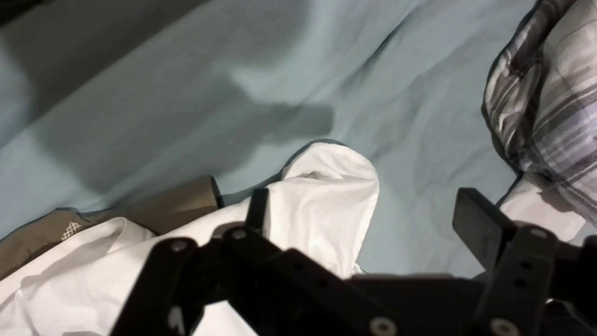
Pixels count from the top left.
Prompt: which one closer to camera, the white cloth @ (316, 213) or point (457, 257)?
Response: The white cloth @ (316, 213)

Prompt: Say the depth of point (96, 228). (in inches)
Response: 11.7in

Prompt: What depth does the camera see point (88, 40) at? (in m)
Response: 0.285m

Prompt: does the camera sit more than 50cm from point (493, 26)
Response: No

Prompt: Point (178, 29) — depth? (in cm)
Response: 29.4cm

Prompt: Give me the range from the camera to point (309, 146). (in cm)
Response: 32.9cm

